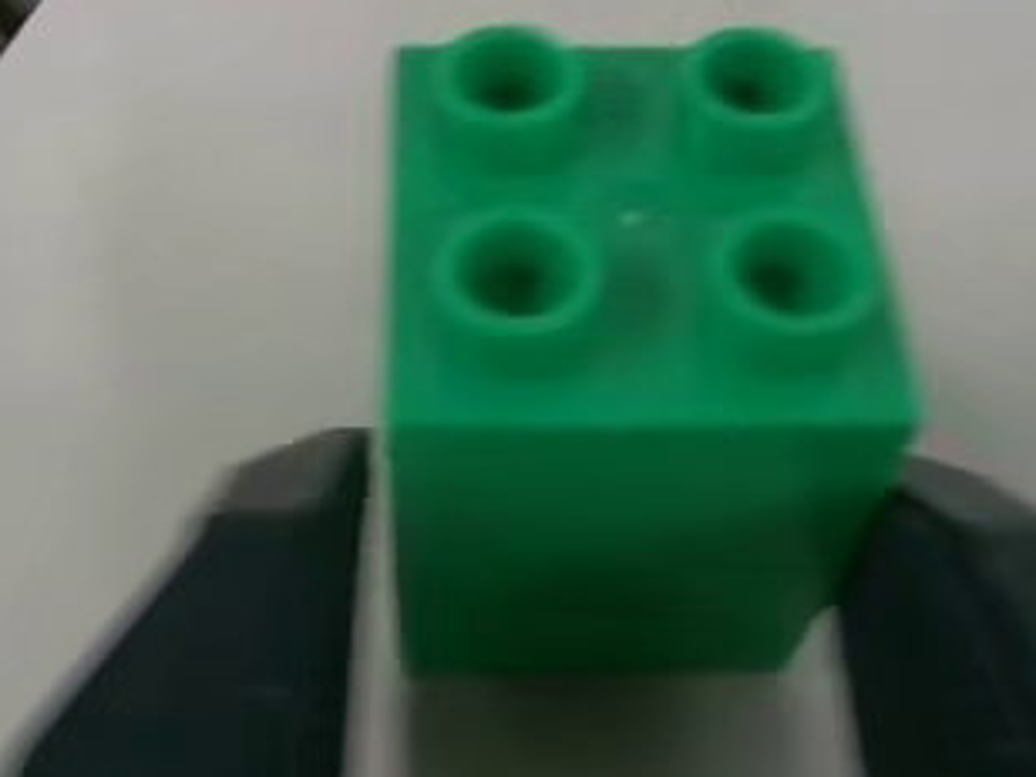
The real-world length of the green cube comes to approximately 5cm.
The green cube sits 8cm from the camera.
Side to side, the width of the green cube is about 3cm.
